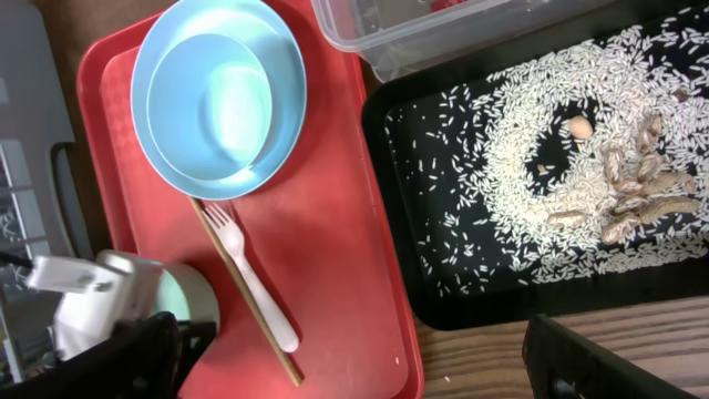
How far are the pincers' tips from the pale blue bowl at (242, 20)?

305 mm.

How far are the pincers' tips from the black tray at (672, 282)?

260 mm.

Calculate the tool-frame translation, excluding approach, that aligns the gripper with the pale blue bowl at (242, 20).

97 mm to the left / 83 mm up.

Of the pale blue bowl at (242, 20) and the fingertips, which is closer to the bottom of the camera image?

The fingertips.

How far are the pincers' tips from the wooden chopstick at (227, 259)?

284 mm.

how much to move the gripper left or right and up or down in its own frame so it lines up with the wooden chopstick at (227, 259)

122 mm to the left / 129 mm down.

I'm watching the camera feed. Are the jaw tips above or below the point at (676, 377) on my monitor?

Above.

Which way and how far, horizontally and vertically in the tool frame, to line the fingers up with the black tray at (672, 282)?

215 mm to the right / 79 mm down.

